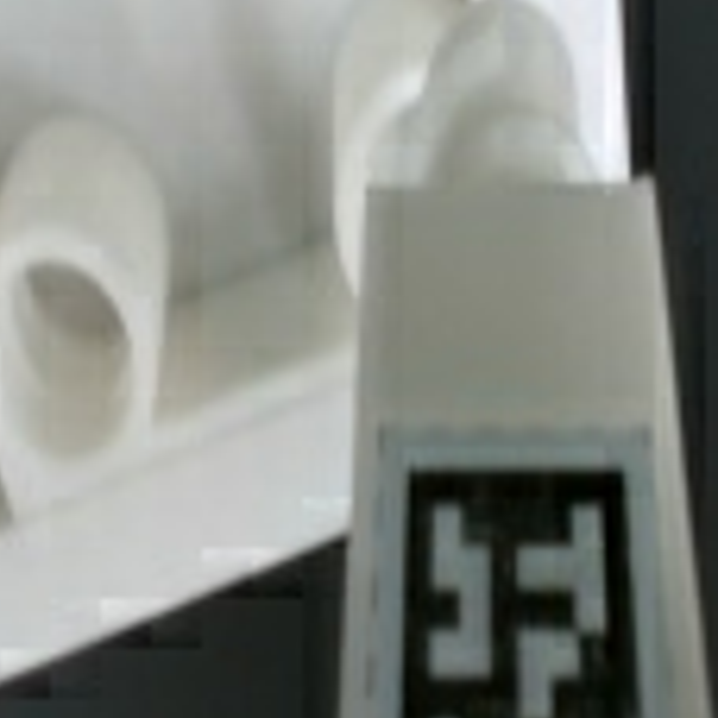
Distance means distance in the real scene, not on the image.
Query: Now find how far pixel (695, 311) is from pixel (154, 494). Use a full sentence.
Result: The vector from pixel (154, 494) to pixel (695, 311) has a length of 122 mm.
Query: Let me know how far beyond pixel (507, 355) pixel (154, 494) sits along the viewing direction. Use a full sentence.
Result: Relative to the camera, pixel (154, 494) is deeper than pixel (507, 355) by 112 mm.
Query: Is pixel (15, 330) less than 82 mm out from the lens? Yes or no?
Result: no
